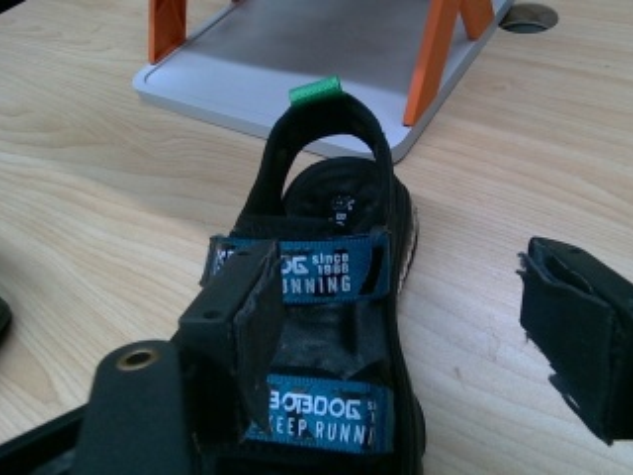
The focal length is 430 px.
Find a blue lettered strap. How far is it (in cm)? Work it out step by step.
Position in the image: (331, 414)
Edges: (318, 447), (325, 380)
Size in pixels = sqrt((325 - 318)^2 + (447 - 380)^2) = 67 px
Actual size: about 1.8 cm
Distance from the camera = focal length * actual size / size in pixels = 430 * 1.8 / 67 = 11.6 cm
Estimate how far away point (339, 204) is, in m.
0.21
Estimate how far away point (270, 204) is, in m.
0.17
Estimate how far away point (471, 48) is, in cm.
31.2
